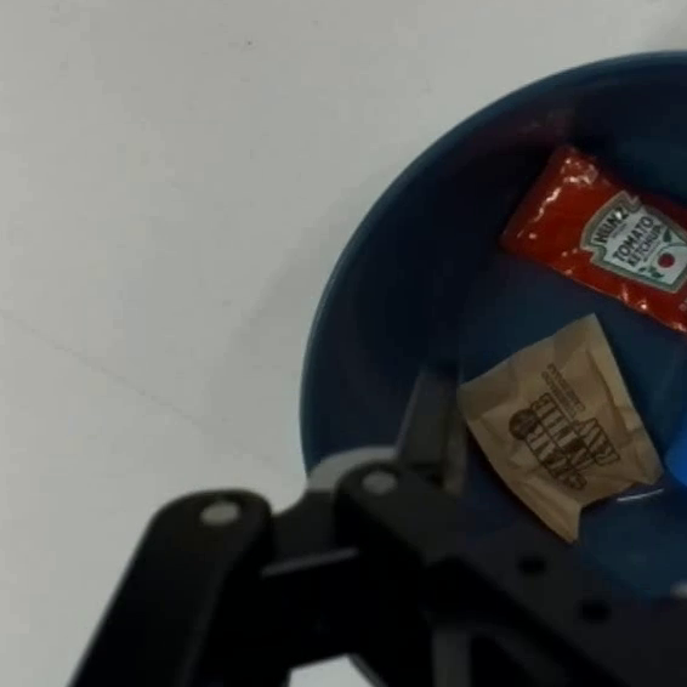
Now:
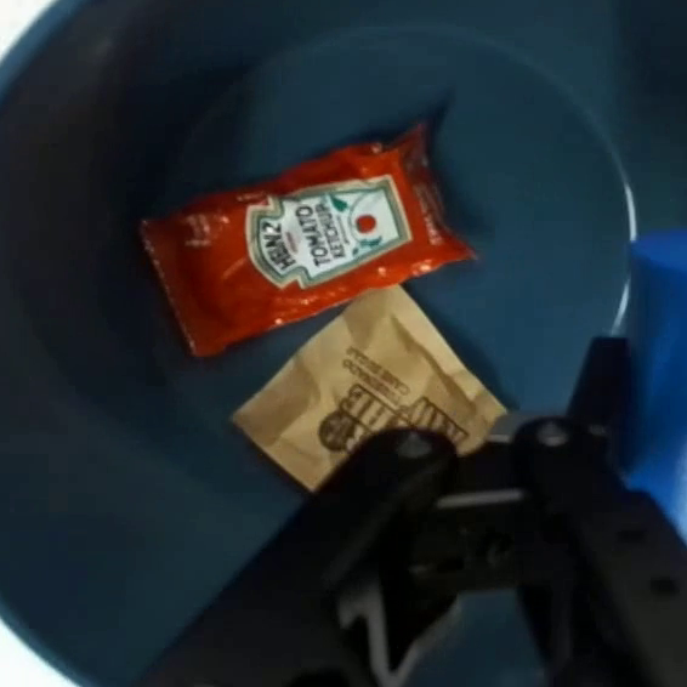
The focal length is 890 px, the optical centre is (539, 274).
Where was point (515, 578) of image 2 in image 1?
on the gripper
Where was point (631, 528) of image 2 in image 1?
on the gripper
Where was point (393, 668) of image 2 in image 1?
on the gripper
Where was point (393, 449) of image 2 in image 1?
on the gripper
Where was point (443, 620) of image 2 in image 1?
on the gripper
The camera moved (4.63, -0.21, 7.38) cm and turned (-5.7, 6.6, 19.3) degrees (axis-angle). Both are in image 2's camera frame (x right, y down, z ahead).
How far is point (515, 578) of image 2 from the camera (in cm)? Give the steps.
Match in image 1: it moves with the camera, so can't triangulate
Depth by eye ≈ 12.2 cm
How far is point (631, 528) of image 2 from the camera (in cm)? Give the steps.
Match in image 1: it moves with the camera, so can't triangulate
Depth by eye ≈ 9.8 cm
